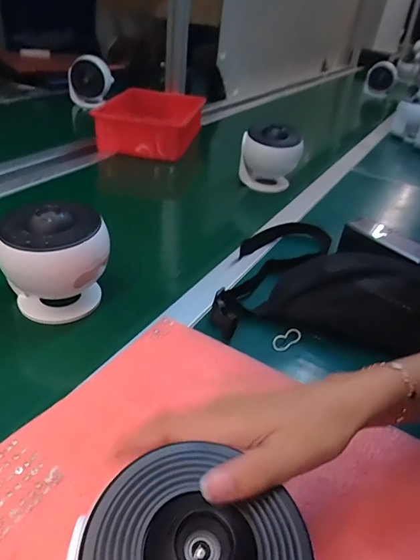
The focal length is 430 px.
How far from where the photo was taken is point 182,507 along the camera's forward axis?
204 mm

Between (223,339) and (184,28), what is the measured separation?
1.009 metres

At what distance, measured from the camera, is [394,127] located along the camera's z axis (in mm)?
1166

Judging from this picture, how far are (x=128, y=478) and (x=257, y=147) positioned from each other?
2.287 feet

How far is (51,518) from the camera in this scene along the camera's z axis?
29.3cm

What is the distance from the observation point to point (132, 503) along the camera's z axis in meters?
0.202

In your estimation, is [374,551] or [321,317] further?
[321,317]

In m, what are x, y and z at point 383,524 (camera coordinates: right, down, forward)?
(0.129, 0.182, 0.317)

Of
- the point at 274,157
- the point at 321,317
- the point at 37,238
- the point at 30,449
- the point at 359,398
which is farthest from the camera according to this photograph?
the point at 274,157

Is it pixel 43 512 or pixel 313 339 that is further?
pixel 313 339

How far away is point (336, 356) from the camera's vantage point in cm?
48.8

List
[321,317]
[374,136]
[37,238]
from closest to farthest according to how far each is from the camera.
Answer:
[37,238]
[321,317]
[374,136]

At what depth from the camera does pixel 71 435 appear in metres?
0.346

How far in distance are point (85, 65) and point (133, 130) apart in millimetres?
525

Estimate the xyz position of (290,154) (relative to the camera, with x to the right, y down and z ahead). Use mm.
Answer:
(149, -233, 787)

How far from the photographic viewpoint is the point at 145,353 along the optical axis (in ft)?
1.422

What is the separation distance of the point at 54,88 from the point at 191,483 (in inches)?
59.72

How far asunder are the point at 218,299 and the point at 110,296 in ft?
2.666

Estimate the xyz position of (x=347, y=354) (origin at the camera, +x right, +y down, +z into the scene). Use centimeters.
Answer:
(15.8, 8.6, 48.9)

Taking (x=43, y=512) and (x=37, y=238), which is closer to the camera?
(x=43, y=512)

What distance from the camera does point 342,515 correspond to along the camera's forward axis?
0.318 m

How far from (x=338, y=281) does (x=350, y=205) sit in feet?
1.266

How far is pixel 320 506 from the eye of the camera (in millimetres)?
320
